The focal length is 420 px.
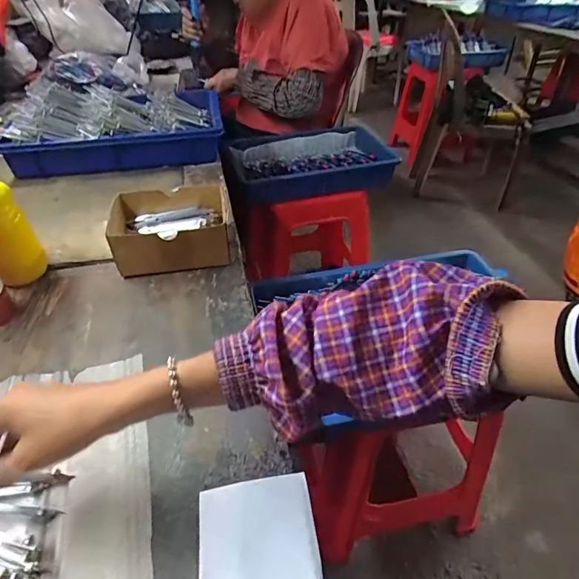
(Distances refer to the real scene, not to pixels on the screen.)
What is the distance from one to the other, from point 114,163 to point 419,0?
2.289 meters

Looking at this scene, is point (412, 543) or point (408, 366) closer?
point (408, 366)

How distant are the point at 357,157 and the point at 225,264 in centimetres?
70.8

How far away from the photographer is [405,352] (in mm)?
286

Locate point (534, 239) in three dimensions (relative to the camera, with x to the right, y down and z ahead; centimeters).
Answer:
(90.0, -18.3, 155.8)

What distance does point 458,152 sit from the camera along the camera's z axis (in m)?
2.085

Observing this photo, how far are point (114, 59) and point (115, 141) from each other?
0.670 meters

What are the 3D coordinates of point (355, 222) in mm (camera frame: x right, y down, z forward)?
(171, -173, 1097)

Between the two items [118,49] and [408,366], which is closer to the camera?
[408,366]

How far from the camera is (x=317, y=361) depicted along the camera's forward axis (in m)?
0.294

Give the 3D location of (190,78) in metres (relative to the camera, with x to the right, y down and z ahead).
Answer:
(-0.292, -0.623, 1.256)

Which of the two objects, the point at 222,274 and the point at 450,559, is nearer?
the point at 222,274

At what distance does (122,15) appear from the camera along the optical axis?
5.552 feet

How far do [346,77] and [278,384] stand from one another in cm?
134.2

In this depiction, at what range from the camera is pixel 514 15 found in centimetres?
188.1

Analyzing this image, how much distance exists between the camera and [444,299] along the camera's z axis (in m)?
0.276

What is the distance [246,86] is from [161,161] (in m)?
0.480

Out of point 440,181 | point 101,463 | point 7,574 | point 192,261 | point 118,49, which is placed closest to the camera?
point 7,574

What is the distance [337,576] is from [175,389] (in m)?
0.768

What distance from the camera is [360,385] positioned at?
293mm

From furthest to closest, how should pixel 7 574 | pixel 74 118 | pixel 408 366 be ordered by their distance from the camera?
1. pixel 74 118
2. pixel 7 574
3. pixel 408 366

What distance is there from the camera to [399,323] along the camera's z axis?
300 mm

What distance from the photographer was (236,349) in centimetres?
30.3
